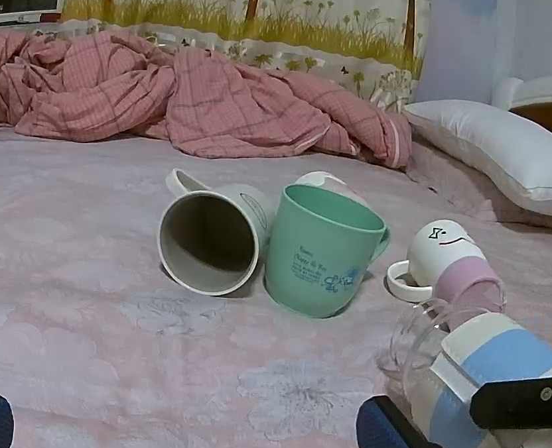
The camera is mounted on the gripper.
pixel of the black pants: not found
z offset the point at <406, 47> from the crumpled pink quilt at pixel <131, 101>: 34 centimeters
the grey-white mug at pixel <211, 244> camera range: 37 centimeters
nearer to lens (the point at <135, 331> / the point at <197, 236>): the point at <135, 331>
